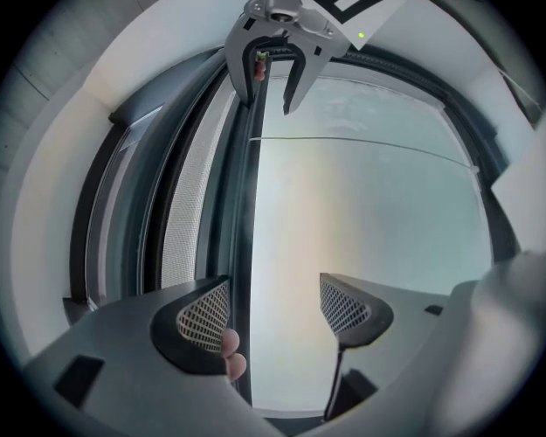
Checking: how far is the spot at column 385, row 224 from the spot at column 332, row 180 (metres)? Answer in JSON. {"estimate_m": 0.101}
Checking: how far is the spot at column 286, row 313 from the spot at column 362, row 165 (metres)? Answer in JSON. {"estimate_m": 0.241}
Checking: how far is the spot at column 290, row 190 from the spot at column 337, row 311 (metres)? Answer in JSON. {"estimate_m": 0.150}
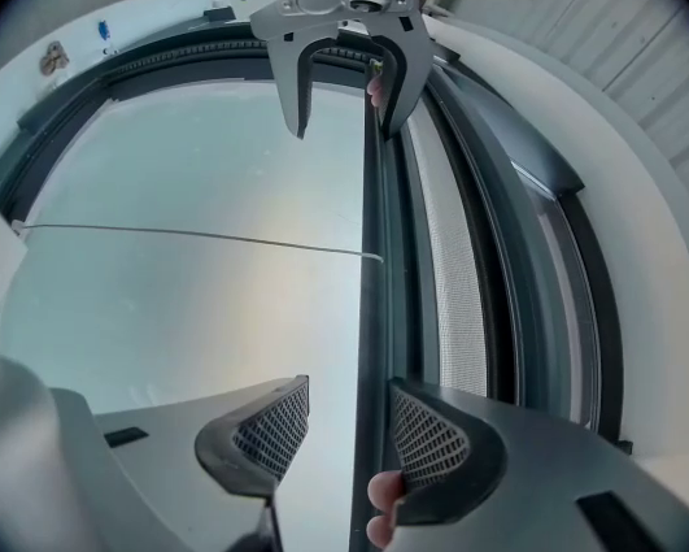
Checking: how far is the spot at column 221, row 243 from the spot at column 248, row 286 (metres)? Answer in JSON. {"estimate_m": 0.054}
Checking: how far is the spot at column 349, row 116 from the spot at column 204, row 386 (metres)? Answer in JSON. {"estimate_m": 0.413}
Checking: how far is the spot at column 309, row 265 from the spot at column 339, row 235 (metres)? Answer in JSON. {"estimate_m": 0.045}
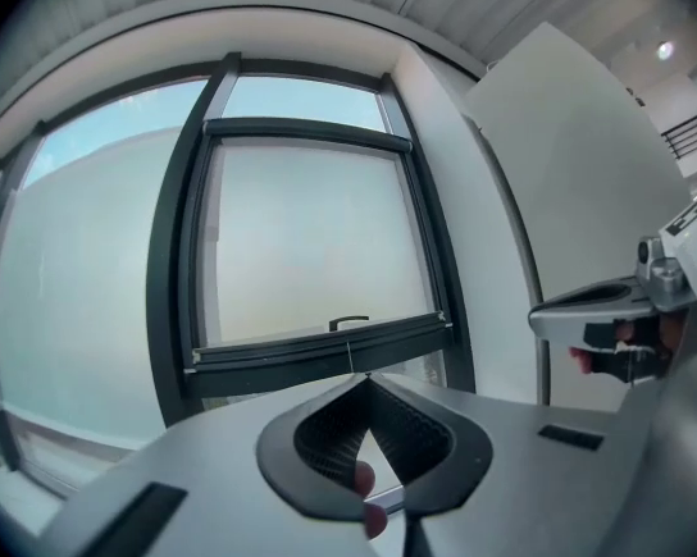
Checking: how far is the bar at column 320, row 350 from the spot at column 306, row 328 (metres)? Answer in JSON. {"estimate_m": 0.095}
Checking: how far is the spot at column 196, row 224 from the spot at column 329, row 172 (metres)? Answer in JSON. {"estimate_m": 0.514}
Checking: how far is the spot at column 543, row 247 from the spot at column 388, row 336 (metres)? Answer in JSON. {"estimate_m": 0.498}
